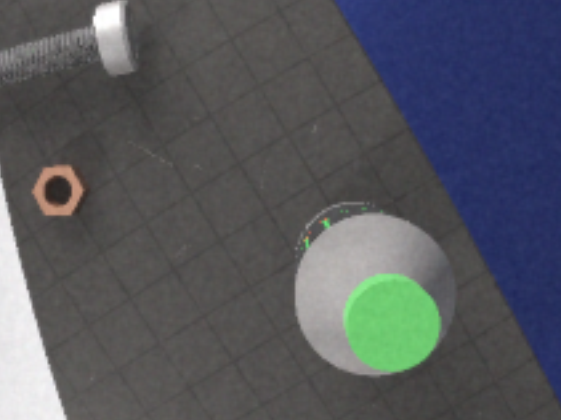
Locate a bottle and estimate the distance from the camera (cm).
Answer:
[384, 304], 21.1 cm

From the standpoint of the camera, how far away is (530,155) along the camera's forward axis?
1188 millimetres

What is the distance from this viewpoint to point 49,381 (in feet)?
1.228

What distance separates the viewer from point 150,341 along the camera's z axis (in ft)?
1.220

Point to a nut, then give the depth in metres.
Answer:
(46, 190), 0.359 metres

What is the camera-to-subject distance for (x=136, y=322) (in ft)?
1.218

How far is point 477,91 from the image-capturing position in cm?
118.4
